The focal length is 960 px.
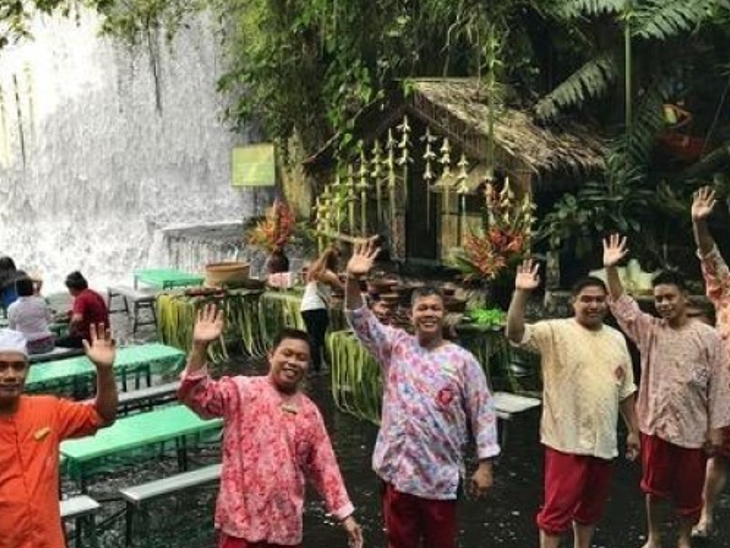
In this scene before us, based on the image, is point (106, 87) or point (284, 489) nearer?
point (284, 489)

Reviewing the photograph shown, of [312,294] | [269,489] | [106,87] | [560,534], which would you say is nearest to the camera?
[269,489]

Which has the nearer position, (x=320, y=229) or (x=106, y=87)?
(x=320, y=229)

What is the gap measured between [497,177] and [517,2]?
2.58 metres

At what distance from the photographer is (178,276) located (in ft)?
49.0

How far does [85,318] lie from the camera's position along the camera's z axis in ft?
31.4

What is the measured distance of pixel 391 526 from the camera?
4.73 meters

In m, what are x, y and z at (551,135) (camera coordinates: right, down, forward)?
(2.16, -1.60, 11.36)

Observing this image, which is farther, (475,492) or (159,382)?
(159,382)

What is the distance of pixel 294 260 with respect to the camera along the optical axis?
16.6 m

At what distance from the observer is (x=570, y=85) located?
38.0ft

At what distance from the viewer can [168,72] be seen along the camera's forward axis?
21.1 m

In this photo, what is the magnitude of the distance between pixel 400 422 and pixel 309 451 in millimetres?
548

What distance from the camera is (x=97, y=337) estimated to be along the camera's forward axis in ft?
12.8

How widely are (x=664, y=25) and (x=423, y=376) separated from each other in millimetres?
7990

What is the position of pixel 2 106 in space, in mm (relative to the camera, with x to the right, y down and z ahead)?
(-7311, -3375, 19159)

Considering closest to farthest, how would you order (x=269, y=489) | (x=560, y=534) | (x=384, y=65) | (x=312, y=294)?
(x=269, y=489) → (x=560, y=534) → (x=312, y=294) → (x=384, y=65)

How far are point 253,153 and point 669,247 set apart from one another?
860 cm

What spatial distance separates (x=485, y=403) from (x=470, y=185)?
228 inches

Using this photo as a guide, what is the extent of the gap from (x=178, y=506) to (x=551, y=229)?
552cm

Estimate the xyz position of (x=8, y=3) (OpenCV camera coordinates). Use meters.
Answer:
(-4.30, -3.25, 11.49)

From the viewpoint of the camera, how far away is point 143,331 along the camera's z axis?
14089 millimetres

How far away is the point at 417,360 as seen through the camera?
4717 millimetres
